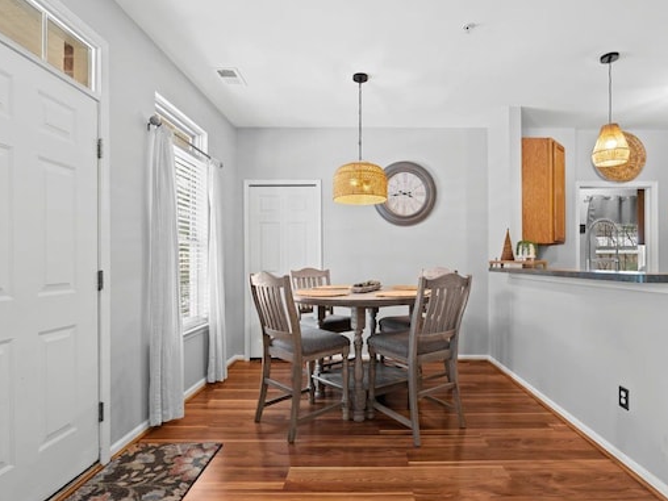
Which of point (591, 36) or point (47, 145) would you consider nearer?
point (47, 145)

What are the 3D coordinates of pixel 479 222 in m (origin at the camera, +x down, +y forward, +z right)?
(-0.31, 4.05, 1.67)

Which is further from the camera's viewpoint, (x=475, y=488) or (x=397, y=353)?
(x=397, y=353)

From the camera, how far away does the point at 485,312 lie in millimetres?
3980

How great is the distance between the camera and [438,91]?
10.7 feet

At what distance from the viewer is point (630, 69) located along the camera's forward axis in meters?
2.75

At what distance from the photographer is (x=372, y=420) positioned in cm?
248

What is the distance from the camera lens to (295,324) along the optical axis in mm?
2237

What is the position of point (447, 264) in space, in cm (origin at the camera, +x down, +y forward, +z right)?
(17, 409, 132)

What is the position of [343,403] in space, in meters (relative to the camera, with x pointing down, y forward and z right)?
(1.06, 2.50, 0.08)

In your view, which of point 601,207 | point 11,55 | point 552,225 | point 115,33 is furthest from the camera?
point 601,207

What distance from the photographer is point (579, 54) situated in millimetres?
2589

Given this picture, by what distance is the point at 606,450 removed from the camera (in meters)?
1.91

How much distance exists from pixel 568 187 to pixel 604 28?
210 cm

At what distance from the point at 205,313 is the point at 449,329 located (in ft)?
7.45

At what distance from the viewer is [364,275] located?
420 centimetres

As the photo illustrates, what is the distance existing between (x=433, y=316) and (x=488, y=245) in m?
2.10

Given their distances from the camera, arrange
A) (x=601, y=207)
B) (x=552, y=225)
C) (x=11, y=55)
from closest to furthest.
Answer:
(x=11, y=55), (x=552, y=225), (x=601, y=207)

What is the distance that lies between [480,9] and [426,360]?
218 cm

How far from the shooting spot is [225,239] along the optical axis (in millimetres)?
4056

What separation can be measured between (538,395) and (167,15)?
3.69 m

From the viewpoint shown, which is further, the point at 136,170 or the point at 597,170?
the point at 597,170

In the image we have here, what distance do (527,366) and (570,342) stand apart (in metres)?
0.73
